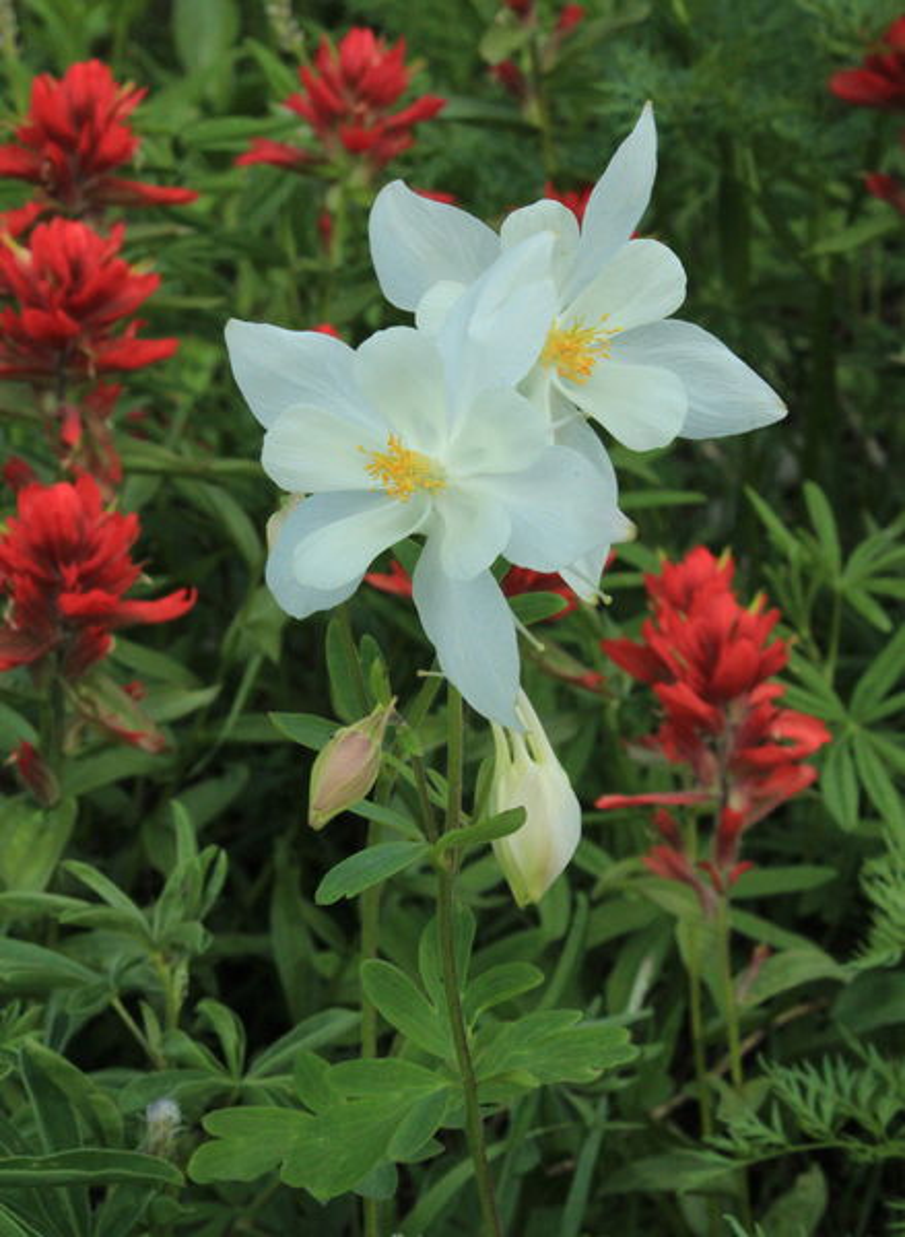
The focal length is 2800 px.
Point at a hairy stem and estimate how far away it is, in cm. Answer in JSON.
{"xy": [454, 978], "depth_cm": 47.0}
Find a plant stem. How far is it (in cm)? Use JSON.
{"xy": [697, 1031], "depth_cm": 61.9}
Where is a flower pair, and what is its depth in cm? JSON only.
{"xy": [487, 411], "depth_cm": 42.1}
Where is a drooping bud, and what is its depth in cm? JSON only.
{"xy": [541, 805], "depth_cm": 44.7}
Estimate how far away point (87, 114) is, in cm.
74.0
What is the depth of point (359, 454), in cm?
43.8
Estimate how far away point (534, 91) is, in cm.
84.3
